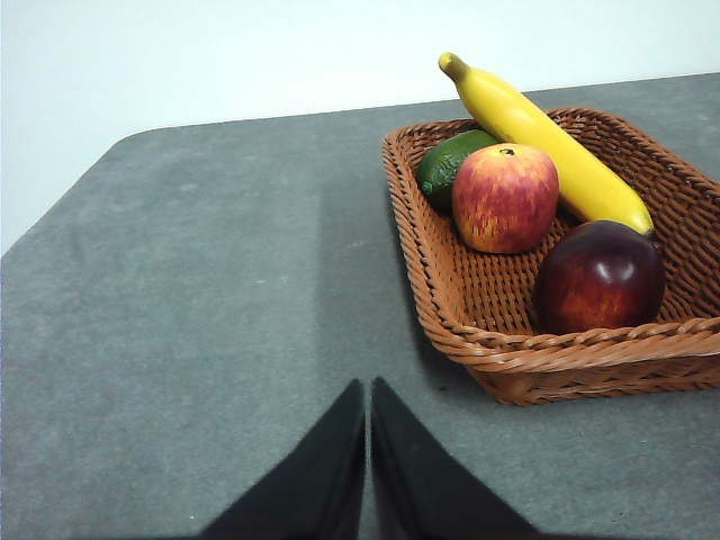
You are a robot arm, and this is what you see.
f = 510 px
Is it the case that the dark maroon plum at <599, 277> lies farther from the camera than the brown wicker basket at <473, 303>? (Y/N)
N

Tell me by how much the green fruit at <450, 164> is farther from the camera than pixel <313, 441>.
approx. 288 millimeters

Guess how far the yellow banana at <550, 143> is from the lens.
approx. 372 millimeters

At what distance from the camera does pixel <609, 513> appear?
approx. 211 millimeters

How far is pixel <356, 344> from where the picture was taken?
approx. 306 millimeters

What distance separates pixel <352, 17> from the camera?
approx. 627 millimeters

